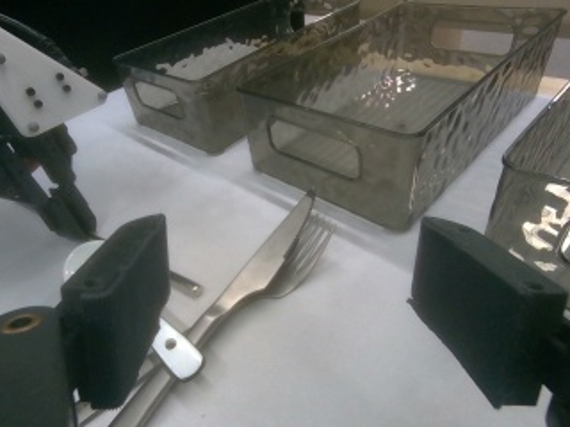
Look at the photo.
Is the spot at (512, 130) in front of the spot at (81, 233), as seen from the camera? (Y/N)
N
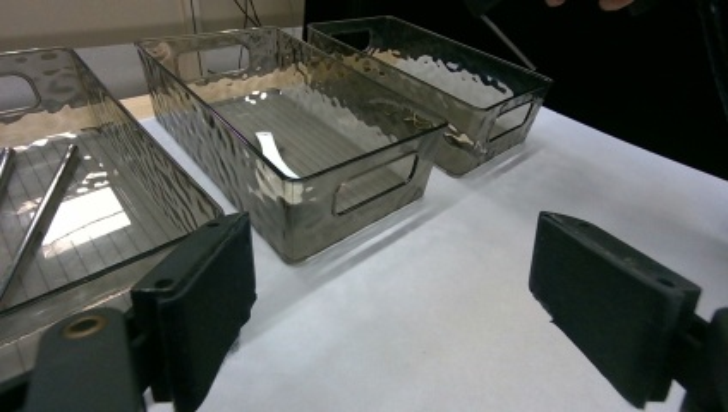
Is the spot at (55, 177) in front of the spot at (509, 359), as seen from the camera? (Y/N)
N
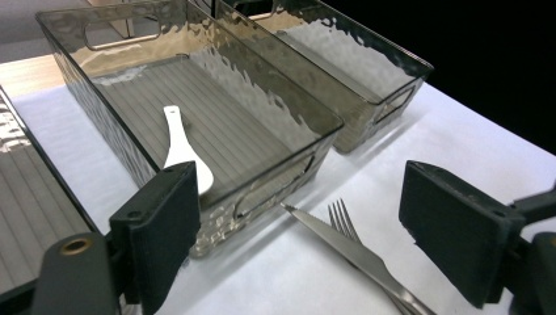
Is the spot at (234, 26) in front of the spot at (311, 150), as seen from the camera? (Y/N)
N
